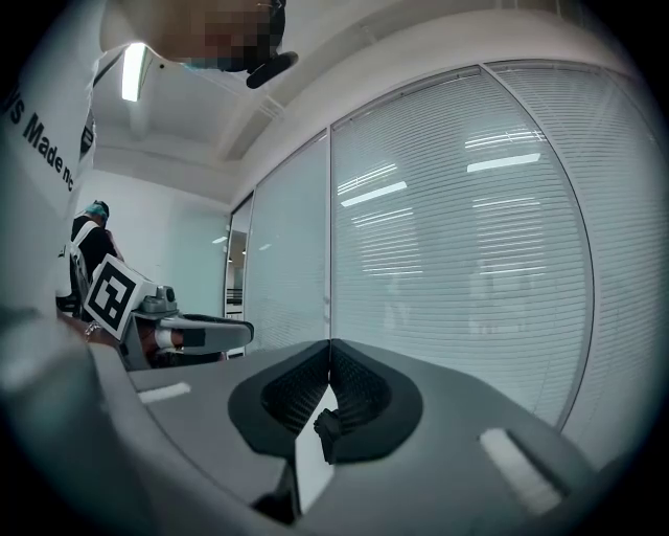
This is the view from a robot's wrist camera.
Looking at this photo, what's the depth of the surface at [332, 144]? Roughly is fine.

Depth: 95 cm.

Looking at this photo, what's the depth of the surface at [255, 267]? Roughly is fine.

Depth: 142 cm.

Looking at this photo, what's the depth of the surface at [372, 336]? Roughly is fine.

Depth: 65 cm.

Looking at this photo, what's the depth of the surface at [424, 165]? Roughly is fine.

Depth: 57 cm.

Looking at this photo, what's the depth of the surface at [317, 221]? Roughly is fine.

Depth: 94 cm.

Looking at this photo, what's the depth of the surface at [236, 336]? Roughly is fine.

Depth: 14 cm.

